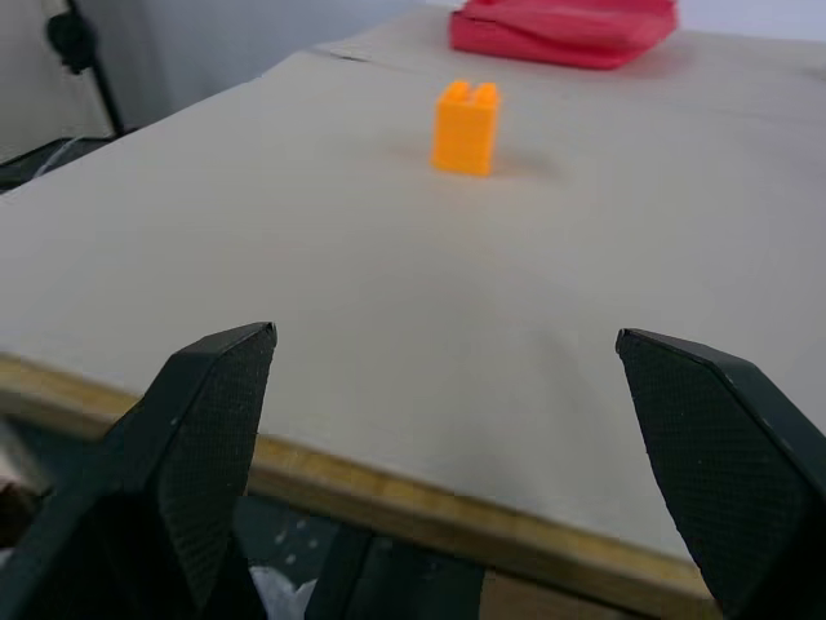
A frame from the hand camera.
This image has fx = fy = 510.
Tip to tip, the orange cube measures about 47 mm.
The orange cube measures 31 mm across.
